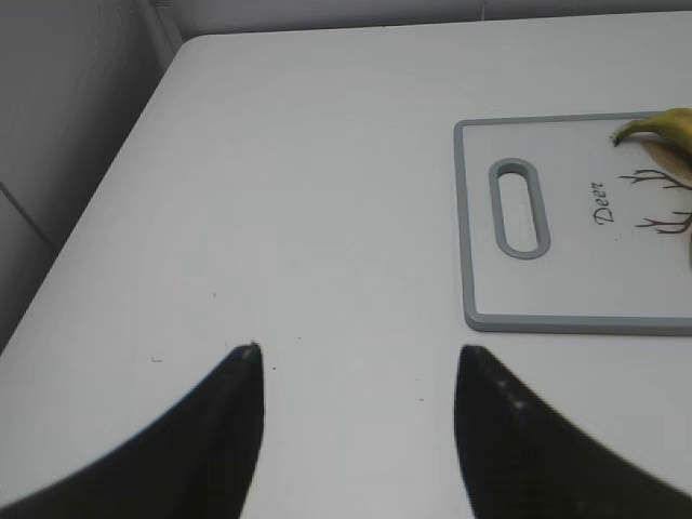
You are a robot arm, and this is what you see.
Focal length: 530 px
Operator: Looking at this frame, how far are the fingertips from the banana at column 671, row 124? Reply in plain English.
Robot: About 44.4 cm from the banana at column 671, row 124.
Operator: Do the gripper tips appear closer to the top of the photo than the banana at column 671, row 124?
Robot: No.
